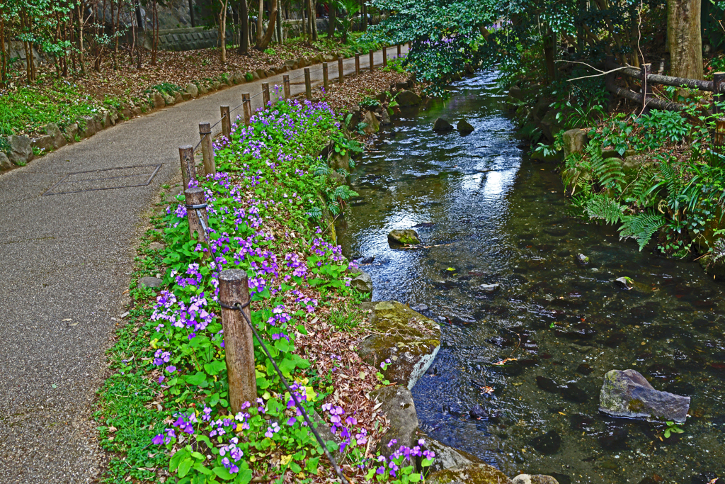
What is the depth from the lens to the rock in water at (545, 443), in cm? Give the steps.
Edge pixels: (535, 449), (560, 437)
Physical size parallel to the image plane ~ 23.7 cm
Apparent size = sqrt((560 - 535)**2 + (449 - 437)**2) = 28 px
Focal length ~ 540 px
Depth = focal length * physical size / apparent size = 540 * 23.7 / 28 = 457.1 cm
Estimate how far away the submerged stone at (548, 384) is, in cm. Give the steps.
Edge pixels: (536, 381), (558, 388)
Physical size parallel to the image plane ~ 22.3 cm
Apparent size = sqrt((558 - 536)**2 + (388 - 381)**2) = 23 px
Depth = focal length * physical size / apparent size = 540 * 22.3 / 23 = 523.6 cm
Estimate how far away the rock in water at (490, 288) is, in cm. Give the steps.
Edge pixels: (478, 288), (499, 287)
Physical size parallel to the image plane ~ 26.2 cm
Apparent size = sqrt((499 - 478)**2 + (288 - 287)**2) = 21 px
Depth = focal length * physical size / apparent size = 540 * 26.2 / 21 = 673.7 cm
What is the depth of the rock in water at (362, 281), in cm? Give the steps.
Edge pixels: (360, 269), (360, 292)
Physical size parallel to the image plane ~ 27.9 cm
Apparent size = 292 - 269 = 23 px
Depth = focal length * physical size / apparent size = 540 * 27.9 / 23 = 655.0 cm
